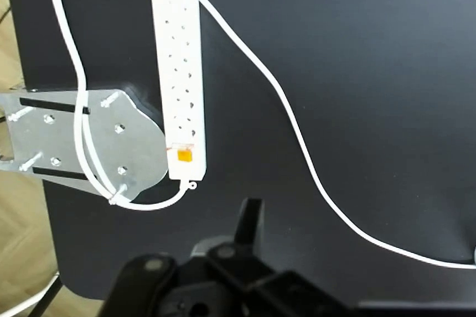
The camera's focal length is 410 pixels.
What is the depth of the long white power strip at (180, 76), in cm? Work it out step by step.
True size ~ 5.8 cm
Endpoints: (159, 78), (202, 74)
Apparent size = sqrt((202 - 159)**2 + (78 - 74)**2) = 43 px
Depth = focal length * true size / apparent size = 410 * 5.8 / 43 = 55.3 cm
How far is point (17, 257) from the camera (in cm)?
168.1
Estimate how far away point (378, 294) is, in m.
0.777
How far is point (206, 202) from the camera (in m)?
0.677
